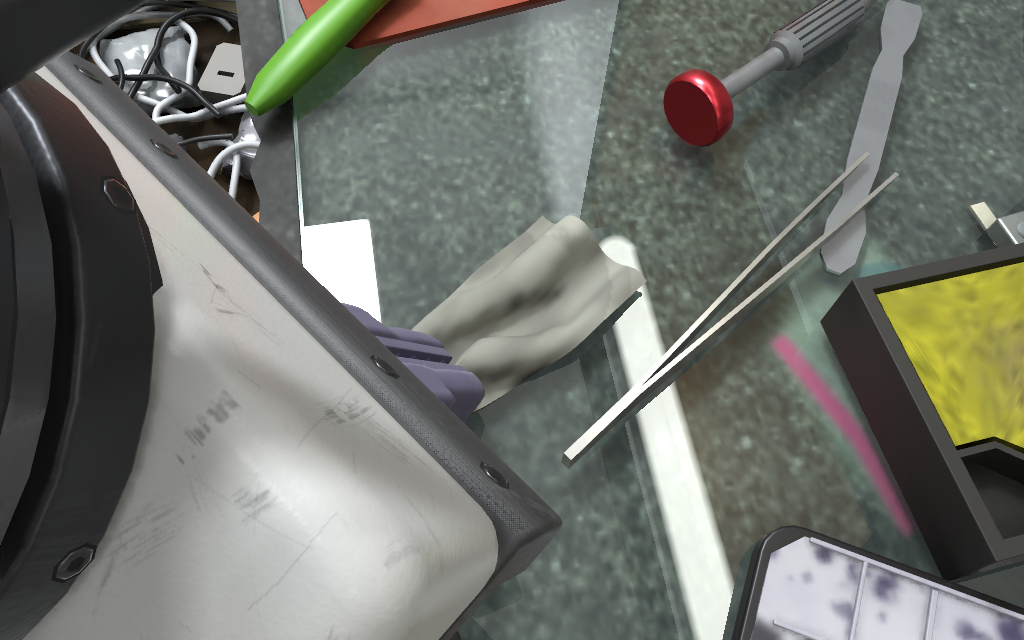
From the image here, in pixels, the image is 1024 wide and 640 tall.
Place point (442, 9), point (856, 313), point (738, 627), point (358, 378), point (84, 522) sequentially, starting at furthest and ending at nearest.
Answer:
point (442, 9) > point (856, 313) > point (738, 627) > point (358, 378) > point (84, 522)

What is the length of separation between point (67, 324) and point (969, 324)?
204 mm

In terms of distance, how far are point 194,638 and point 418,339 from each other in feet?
0.42

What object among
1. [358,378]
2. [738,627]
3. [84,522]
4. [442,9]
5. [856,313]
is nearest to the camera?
[84,522]

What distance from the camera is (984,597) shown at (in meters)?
0.19

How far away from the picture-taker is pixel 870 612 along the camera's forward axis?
0.18 m

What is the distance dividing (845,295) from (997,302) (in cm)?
3.7

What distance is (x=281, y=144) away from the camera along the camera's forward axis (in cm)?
25.8

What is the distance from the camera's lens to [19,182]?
2.55 inches

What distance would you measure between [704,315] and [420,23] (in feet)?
0.45

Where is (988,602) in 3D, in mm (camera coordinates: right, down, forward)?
(106, 63, 186)

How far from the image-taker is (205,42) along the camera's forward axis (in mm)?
491

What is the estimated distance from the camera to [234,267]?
99 millimetres

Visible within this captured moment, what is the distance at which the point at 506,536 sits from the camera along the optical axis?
0.09 m

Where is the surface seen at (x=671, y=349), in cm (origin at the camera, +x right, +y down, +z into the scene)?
(4.1, 0.8, 21.4)

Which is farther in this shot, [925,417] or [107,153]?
[925,417]

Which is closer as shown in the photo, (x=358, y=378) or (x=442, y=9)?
(x=358, y=378)

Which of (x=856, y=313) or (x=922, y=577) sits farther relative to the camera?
(x=856, y=313)

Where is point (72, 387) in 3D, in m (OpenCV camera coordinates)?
(-0.035, 0.005, 0.066)

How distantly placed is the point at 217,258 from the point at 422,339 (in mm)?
102

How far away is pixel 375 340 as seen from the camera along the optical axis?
0.12m

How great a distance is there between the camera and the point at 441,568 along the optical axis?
0.241 ft
